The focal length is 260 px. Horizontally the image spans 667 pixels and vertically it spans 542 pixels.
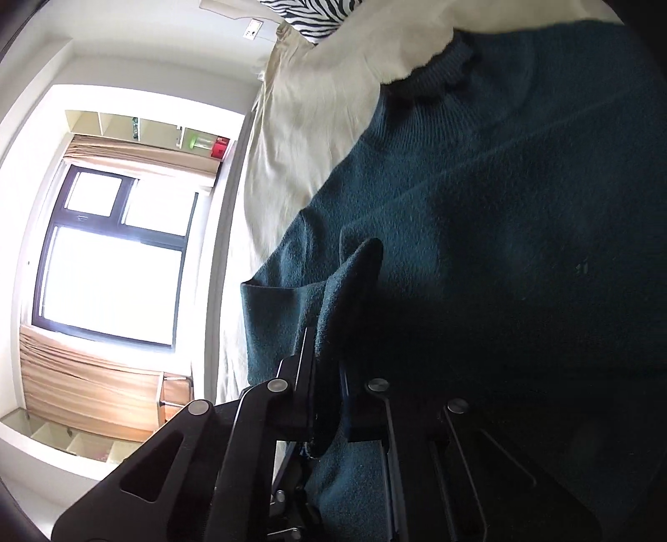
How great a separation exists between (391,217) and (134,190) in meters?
2.96

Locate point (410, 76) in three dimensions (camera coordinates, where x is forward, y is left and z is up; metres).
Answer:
(0.186, -0.080, 0.184)

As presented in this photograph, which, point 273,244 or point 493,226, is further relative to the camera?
point 273,244

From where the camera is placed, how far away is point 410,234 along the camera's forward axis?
0.577ft

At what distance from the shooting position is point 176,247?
2323mm

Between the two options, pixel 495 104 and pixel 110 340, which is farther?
pixel 110 340

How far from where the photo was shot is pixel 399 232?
0.18m

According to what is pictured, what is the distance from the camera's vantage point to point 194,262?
2.22 meters

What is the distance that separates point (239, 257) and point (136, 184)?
2.55 meters

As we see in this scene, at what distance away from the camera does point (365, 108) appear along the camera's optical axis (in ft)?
0.86

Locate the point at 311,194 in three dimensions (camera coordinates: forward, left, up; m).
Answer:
(0.339, 0.021, 0.101)

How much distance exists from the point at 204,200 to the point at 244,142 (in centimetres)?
101.2

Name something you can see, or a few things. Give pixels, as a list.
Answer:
- window (113,259)
- teal sleeve (346,284)

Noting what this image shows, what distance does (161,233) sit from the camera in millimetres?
2257

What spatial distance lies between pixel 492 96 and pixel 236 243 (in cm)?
64.5

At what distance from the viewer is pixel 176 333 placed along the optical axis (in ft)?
6.92

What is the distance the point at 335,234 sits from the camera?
264 millimetres

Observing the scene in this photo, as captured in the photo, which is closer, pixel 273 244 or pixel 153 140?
pixel 273 244
